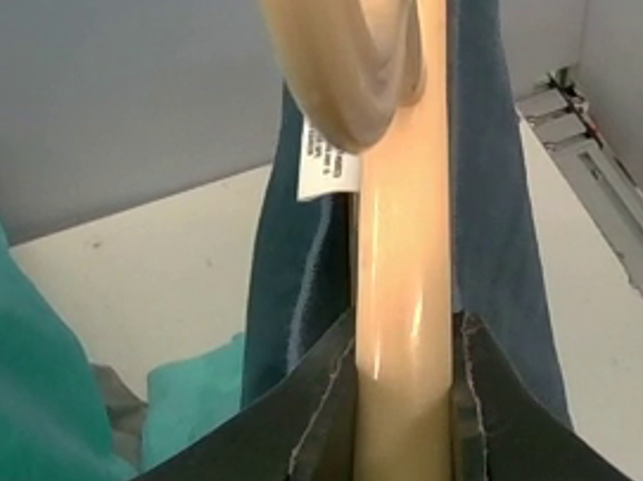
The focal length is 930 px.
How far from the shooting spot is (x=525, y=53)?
0.714 meters

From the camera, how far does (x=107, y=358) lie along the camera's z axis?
610 mm

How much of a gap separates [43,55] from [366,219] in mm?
497

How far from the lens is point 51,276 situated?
653mm

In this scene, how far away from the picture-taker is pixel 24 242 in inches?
26.91

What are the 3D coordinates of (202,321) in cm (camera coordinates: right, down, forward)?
(-7.5, 5.2, 62.1)

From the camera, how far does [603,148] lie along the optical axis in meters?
0.705

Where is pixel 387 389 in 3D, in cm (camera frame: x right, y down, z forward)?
(0.8, 1.8, 11.4)

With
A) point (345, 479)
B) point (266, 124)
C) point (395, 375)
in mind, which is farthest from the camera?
point (266, 124)

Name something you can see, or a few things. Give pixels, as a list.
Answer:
- tan hanger [402,100]

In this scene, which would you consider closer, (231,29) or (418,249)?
(418,249)

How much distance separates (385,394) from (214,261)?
1.770 ft

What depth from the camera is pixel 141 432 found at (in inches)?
22.33

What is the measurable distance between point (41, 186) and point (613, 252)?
0.391 m

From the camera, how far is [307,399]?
4.24 inches

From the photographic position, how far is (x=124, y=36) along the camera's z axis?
584 mm

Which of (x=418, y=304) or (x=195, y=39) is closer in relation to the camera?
(x=418, y=304)

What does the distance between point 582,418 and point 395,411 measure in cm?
47.6
